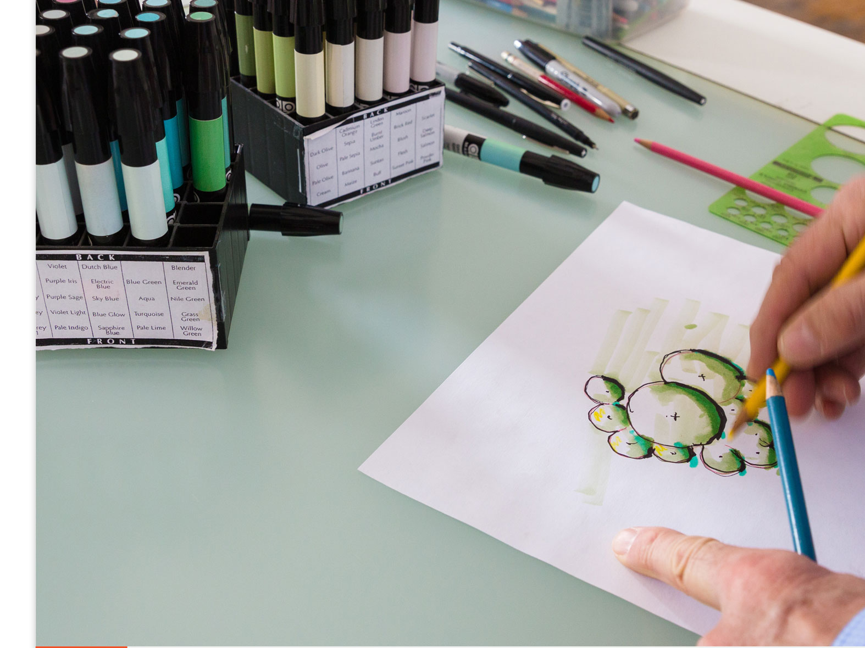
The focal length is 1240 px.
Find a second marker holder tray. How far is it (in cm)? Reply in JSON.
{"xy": [338, 144], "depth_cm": 71.4}
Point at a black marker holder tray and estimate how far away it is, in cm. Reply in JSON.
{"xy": [182, 242], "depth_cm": 61.8}
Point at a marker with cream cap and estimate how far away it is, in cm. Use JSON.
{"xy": [91, 143], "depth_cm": 56.4}
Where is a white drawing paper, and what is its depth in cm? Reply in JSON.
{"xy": [685, 485], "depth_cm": 60.0}
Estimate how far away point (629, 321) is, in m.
0.68
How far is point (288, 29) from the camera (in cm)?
67.6
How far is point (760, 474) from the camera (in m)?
0.61
